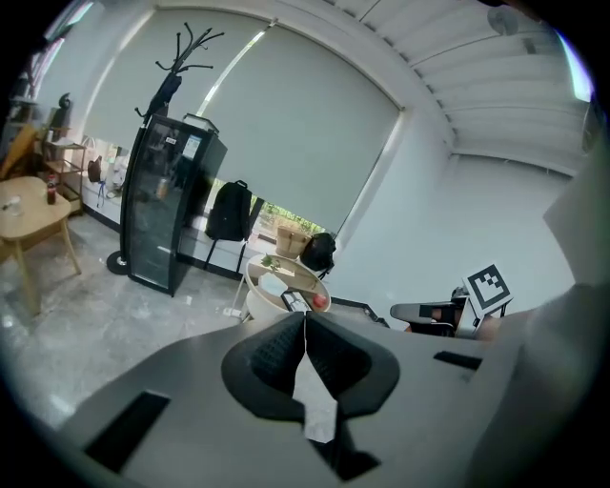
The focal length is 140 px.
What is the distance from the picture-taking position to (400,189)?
146.8 centimetres

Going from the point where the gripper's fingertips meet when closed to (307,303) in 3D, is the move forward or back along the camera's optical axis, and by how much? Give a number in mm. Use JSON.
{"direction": "forward", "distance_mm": 700}

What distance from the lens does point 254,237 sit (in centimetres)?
134.5

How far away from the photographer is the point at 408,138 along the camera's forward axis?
50.07 inches

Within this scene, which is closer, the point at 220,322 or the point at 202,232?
the point at 220,322

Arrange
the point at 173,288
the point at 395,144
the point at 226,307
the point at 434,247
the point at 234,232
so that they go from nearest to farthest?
the point at 173,288 < the point at 226,307 < the point at 234,232 < the point at 395,144 < the point at 434,247

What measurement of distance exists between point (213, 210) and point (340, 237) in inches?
52.45

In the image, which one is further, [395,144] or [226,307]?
[395,144]

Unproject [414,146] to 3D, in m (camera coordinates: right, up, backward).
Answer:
(1.309, 1.169, -1.319)

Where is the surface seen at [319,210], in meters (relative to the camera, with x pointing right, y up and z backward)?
(0.148, 0.353, -1.551)

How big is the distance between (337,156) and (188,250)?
5.427ft

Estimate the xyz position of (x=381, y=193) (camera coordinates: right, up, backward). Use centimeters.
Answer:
(82.1, 53.8, -142.5)

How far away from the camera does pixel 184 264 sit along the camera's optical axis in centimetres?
94.5

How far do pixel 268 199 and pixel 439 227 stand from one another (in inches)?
88.26

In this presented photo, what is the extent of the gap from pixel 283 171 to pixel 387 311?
90.35 inches

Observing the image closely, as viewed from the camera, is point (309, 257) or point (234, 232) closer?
point (234, 232)

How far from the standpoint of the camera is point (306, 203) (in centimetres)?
148.2

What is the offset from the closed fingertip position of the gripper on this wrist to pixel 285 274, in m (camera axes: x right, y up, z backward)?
(-0.162, -0.189, -0.937)

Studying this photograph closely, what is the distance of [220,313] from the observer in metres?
0.942

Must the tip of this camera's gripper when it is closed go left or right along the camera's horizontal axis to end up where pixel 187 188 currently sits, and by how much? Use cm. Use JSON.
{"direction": "left", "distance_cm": 64.6}

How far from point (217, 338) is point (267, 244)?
4.959ft

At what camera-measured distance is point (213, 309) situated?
3.064 feet

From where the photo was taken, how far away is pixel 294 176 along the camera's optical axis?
1348mm

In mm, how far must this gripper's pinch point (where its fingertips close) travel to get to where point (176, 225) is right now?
950

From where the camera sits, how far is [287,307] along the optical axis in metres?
0.711

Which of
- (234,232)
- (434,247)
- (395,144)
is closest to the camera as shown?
(234,232)

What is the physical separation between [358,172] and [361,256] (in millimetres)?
998
